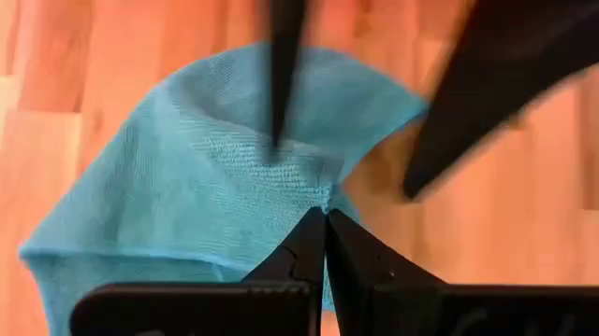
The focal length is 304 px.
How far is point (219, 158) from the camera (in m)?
0.17
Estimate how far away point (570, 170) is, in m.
0.22
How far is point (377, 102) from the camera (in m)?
0.20
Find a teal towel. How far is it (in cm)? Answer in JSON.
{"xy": [313, 190], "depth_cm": 15.9}
